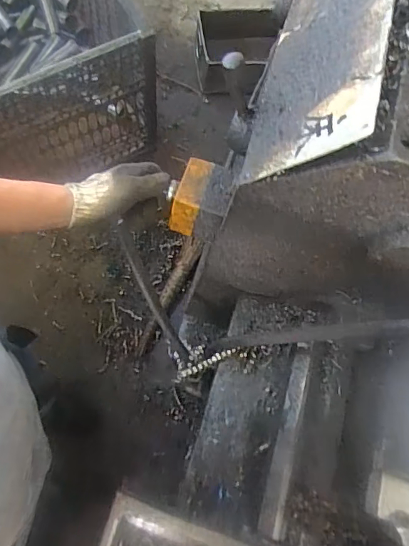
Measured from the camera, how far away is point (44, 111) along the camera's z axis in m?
1.022

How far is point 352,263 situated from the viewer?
50.1 centimetres

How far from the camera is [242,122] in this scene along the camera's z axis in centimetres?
49.1

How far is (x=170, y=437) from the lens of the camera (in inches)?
53.42

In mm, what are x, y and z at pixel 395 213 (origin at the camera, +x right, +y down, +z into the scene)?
(162, -53, 401)

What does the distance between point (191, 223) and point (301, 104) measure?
0.214 m

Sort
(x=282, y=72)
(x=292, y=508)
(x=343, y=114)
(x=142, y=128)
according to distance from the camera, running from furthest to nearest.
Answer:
1. (x=142, y=128)
2. (x=292, y=508)
3. (x=282, y=72)
4. (x=343, y=114)

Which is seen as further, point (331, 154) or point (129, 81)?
point (129, 81)

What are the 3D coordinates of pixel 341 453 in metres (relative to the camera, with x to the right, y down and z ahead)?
(0.159, 0.210, 0.582)

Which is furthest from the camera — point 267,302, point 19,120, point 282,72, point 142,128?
point 142,128

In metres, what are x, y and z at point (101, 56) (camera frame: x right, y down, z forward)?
(-0.235, -0.496, 0.977)

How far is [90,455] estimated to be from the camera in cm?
135.1

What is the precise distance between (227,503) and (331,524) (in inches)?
4.88

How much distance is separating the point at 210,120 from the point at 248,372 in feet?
3.971

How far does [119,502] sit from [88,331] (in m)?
0.927

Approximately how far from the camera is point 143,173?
55.5 centimetres

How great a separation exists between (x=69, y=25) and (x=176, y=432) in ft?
4.364

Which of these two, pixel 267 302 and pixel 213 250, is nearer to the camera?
pixel 213 250

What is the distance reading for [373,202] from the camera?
15.61 inches

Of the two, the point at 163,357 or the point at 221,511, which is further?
the point at 163,357

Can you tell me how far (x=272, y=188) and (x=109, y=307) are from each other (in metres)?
1.079

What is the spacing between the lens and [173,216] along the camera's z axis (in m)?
0.566

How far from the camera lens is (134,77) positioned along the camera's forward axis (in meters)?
1.062
